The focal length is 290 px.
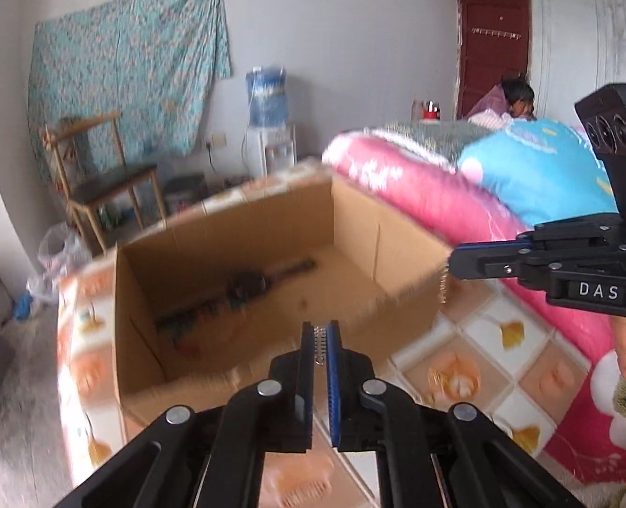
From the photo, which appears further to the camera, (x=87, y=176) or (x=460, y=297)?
(x=87, y=176)

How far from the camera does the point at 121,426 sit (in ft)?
0.686

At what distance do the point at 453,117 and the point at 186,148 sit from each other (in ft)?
8.471

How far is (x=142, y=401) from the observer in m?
0.139

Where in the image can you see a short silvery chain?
(321, 343)

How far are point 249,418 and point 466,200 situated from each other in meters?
0.542

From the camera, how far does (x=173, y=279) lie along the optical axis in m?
0.337

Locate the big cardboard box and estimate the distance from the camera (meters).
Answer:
(410, 266), 0.301 meters

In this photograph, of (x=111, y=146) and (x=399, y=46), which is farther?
(x=399, y=46)

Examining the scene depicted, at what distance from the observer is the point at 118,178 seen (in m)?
1.020

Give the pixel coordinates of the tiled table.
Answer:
(480, 336)

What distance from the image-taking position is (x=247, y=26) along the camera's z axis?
53.80 inches

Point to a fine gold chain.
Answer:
[445, 282]

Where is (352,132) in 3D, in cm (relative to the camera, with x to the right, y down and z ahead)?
(11.6, -35.9, 79.8)

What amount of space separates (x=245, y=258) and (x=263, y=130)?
1.444 meters

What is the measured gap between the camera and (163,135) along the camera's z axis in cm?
149.7

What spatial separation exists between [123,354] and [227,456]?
179 millimetres

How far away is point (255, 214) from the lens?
14.08 inches

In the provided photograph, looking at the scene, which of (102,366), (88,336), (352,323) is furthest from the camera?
(88,336)

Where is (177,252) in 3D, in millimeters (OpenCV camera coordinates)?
(-165, -2, 326)

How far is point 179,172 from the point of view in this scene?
1.666 m
